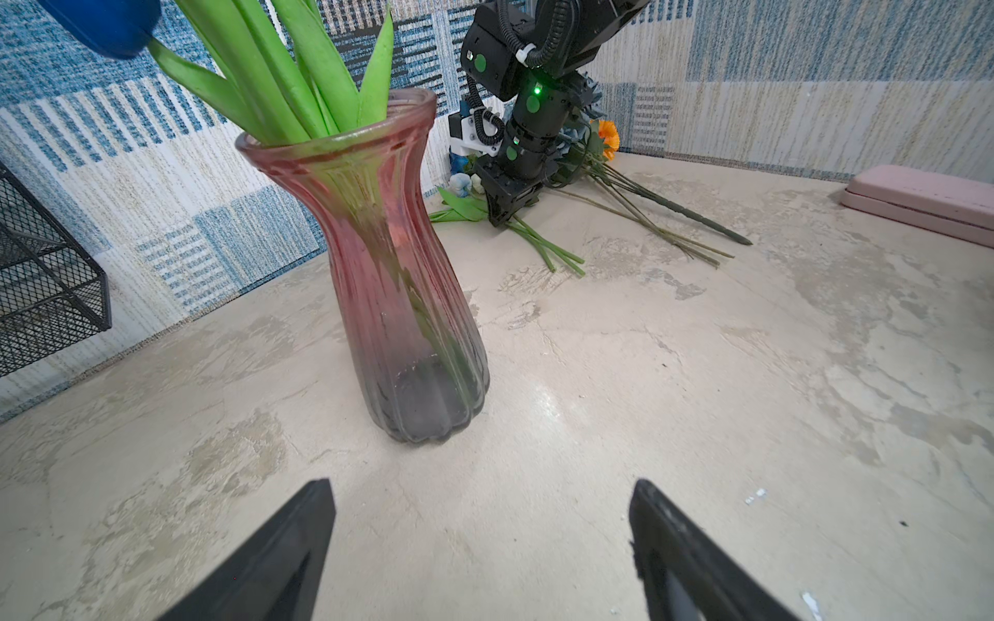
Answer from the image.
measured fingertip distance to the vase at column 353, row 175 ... 0.130 m
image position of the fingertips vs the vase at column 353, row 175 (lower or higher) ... lower
